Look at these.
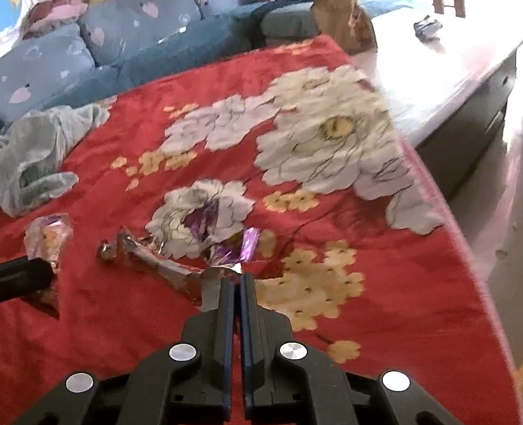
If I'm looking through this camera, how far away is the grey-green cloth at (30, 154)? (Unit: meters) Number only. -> 0.44
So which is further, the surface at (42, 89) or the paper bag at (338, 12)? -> surface at (42, 89)
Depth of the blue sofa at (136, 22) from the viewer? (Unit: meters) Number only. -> 2.14
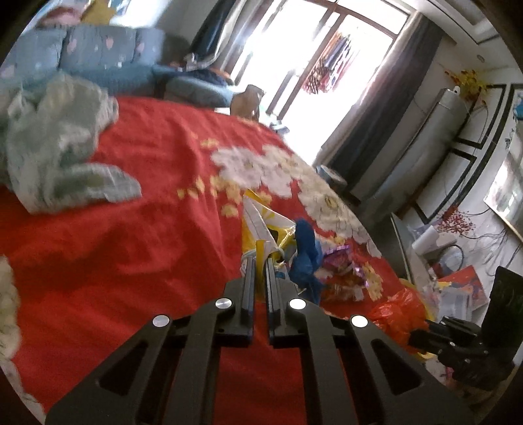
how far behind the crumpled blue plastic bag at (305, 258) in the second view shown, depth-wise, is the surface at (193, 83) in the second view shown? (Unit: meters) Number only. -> 1.31
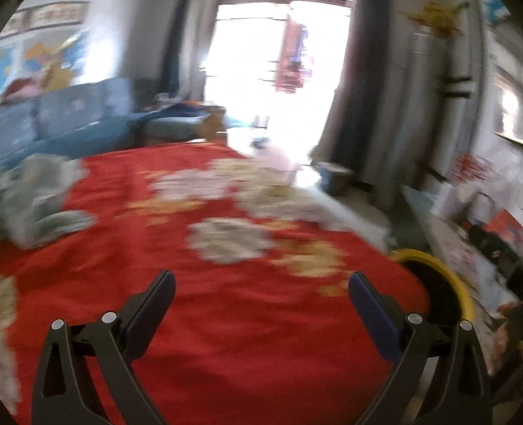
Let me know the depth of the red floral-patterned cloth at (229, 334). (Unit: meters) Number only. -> 0.18
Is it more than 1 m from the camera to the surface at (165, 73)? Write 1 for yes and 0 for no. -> 1
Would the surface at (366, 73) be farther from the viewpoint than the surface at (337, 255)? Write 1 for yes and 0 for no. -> 1
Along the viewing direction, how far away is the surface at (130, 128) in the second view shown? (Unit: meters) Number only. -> 0.28
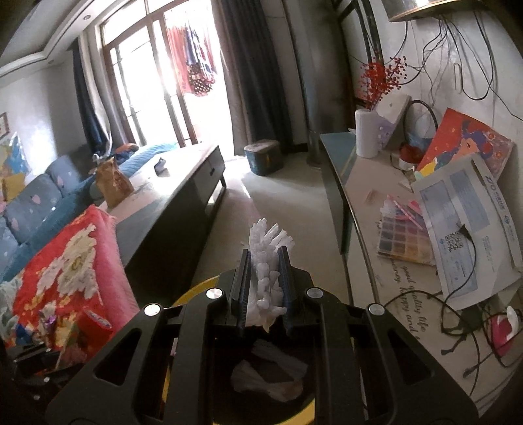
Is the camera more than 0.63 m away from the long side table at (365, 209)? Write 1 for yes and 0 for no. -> 0
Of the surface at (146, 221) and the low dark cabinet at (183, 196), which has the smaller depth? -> surface at (146, 221)
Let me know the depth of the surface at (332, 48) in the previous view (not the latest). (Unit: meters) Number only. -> 2.05
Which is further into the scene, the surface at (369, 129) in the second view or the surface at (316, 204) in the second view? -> surface at (369, 129) in the second view
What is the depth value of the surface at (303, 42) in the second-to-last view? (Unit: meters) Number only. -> 2.10
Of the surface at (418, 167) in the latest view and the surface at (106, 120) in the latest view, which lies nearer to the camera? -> surface at (418, 167) in the latest view
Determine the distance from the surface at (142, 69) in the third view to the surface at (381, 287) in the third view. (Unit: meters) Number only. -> 3.64
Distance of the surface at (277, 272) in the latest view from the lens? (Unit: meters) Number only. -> 0.11
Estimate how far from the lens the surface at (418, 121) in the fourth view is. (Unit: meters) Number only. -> 0.55
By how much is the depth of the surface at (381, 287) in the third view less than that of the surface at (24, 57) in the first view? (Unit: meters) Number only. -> 1.57
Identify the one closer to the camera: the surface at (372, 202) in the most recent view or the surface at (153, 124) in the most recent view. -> surface at (372, 202) in the most recent view
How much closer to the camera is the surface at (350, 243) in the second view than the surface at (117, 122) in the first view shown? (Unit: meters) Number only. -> 0.21
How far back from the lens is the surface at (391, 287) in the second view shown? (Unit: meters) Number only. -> 0.29
